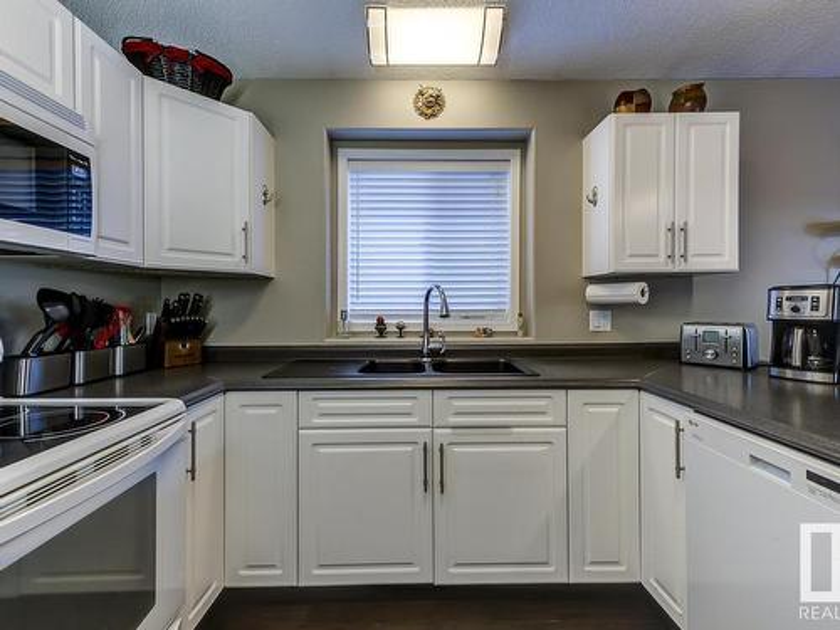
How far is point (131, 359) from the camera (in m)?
1.852
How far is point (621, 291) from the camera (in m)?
2.179
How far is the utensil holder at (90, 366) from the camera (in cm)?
165.4
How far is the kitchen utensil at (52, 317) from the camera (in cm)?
154.5
